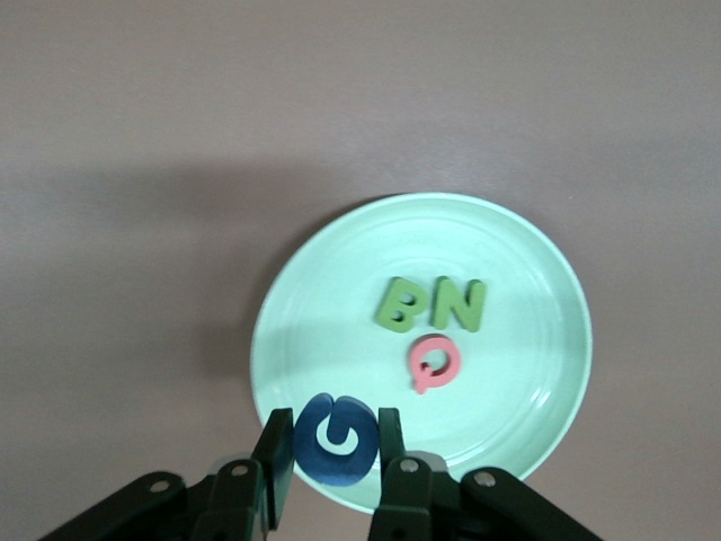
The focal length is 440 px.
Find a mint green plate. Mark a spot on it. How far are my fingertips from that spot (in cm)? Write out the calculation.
Where the fingertips would meet: pixel (334, 431), depth ~ 16.4 cm
Mint green plate: pixel (504, 414), depth ~ 27.6 cm
Ahead = object depth - fingertip depth = 27.6 - 16.4 = 11.2 cm
Right of the fingertips ~ 10.0 cm
Down from the fingertips ~ 3.0 cm
Distance = sqrt(ahead**2 + right**2 + down**2) = sqrt(11.2**2 + 10.0**2 + 3.0**2) = 15.3 cm
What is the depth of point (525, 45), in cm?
24.7
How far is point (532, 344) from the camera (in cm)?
26.9
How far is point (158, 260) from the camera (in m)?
0.249
